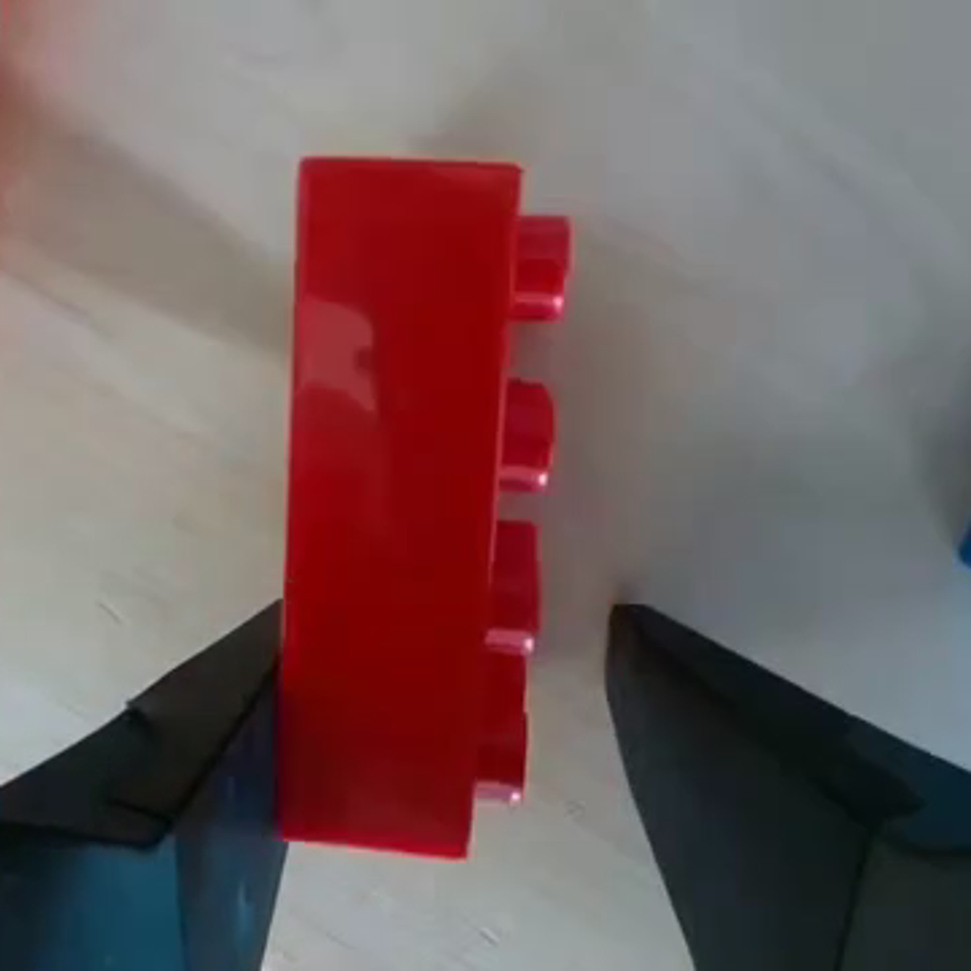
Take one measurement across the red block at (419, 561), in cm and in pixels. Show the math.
True size ~ 6.4 cm
Endpoints: (408, 851), (436, 162)
Size in pixels = sqrt((436 - 408)**2 + (851 - 162)**2) = 690 px
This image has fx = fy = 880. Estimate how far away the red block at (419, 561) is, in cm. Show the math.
Depth = focal length * true size / size in pixels = 880 * 6.4 / 690 = 8.2 cm
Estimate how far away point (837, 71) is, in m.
0.09
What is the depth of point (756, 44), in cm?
8.7
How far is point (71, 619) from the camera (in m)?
0.11
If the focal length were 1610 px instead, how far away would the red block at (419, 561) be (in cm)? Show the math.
Depth = focal length * true size / size in pixels = 1610 * 6.4 / 690 = 14.9 cm
